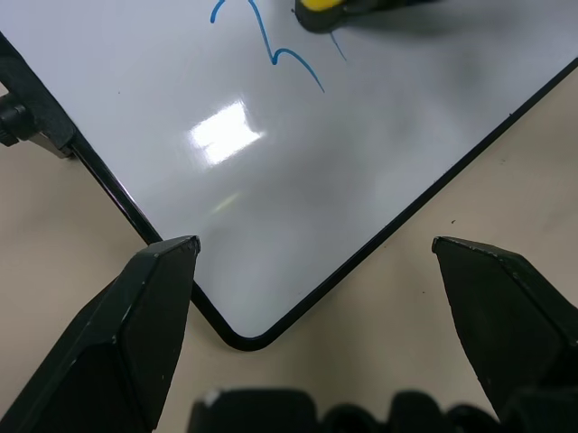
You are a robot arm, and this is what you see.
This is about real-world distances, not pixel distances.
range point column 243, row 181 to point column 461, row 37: 13cm
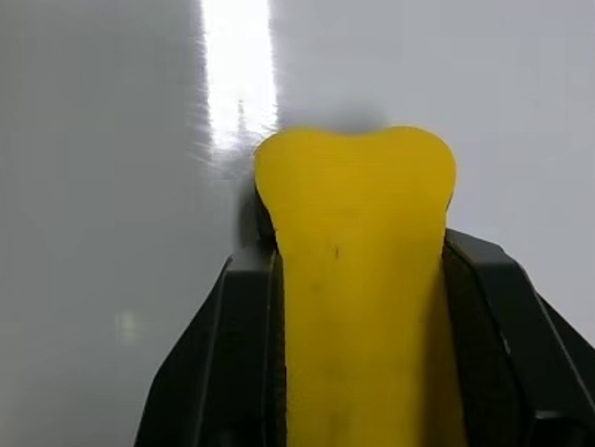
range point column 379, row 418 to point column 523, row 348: 2cm
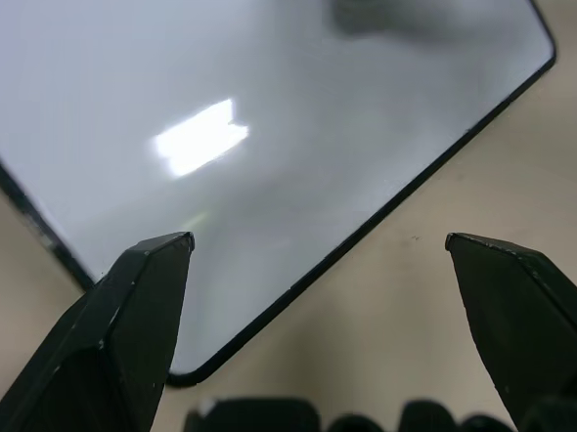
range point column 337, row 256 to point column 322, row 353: 4cm
